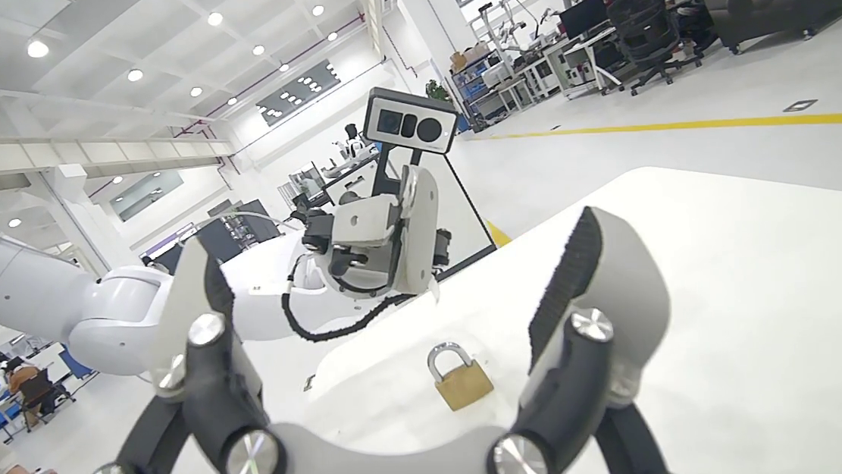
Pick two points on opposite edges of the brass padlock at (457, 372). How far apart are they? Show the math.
Physical size ≈ 4.2 cm
Endpoints: (436, 387), (474, 361)
Size in the image = √((474 - 436)² + (387 - 361)²) = 46 px
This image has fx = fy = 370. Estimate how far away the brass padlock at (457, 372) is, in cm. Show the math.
Depth = focal length · physical size / size in the image = 370 · 4.2 / 46 = 33.8 cm
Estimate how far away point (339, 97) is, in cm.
571.0
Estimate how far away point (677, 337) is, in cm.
26.0
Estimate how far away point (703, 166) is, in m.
1.71
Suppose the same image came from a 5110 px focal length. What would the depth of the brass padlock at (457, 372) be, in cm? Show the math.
Depth = focal length · physical size / size in the image = 5110 · 4.2 / 46 = 466.6 cm
